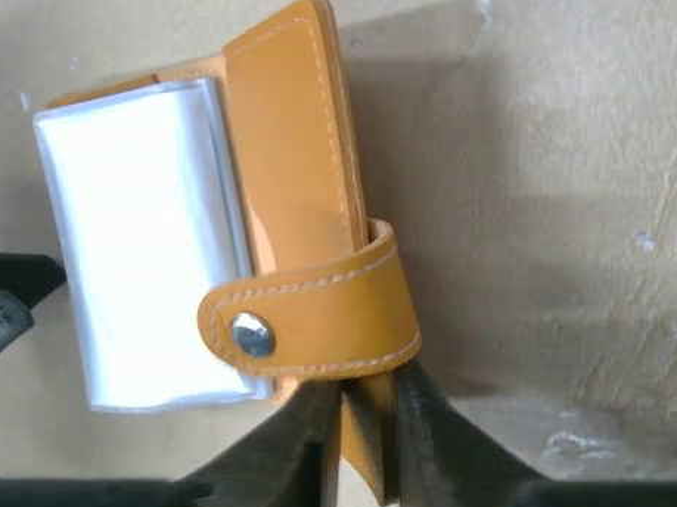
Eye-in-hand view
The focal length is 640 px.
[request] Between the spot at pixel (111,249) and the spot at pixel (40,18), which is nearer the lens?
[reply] The nearer one is the spot at pixel (111,249).
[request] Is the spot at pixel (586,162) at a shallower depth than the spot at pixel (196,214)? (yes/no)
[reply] yes
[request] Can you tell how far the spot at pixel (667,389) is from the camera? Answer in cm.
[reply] The spot at pixel (667,389) sits about 12.8 centimeters away.
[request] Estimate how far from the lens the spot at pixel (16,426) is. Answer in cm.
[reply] It's about 32.9 centimeters away.
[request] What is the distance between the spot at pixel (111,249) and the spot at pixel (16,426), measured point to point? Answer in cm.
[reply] They're about 21.8 centimeters apart.
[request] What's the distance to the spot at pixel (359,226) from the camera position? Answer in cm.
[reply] I'd say 12.3 centimeters.
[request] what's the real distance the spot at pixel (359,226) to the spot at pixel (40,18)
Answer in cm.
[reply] Around 16.7 centimeters.
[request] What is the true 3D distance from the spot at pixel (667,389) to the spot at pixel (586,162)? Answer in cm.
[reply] The distance is about 5.0 centimeters.
